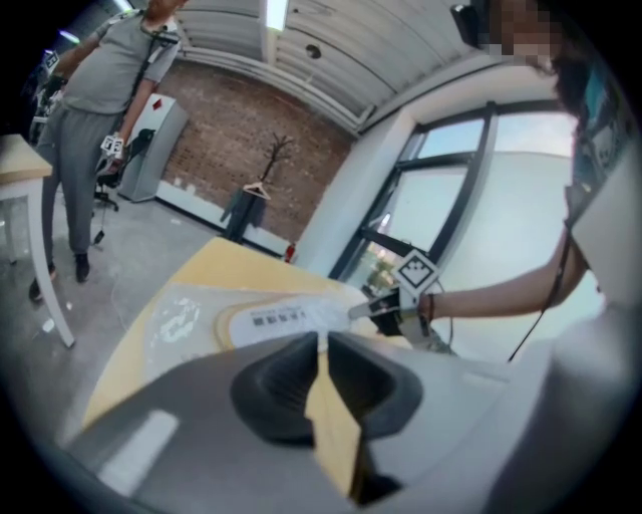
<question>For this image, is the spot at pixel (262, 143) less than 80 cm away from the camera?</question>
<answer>no</answer>
